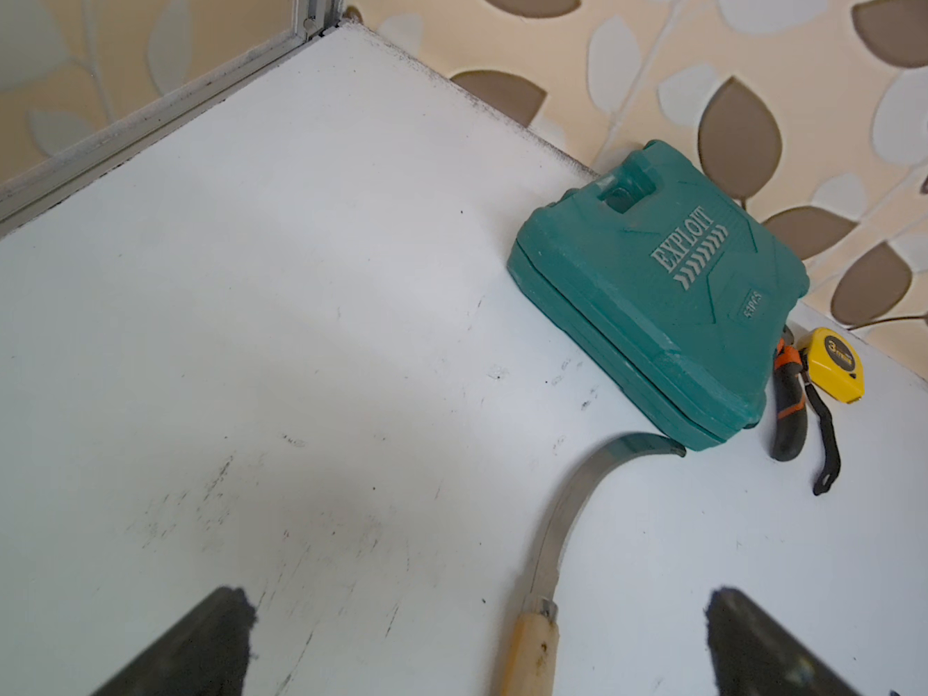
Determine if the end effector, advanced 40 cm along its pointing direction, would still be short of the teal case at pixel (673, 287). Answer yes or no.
no

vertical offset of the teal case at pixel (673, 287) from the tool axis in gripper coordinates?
down: 2.3 cm

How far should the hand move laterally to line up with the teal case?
right: 13.5 cm

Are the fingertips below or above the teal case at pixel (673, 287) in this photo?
below

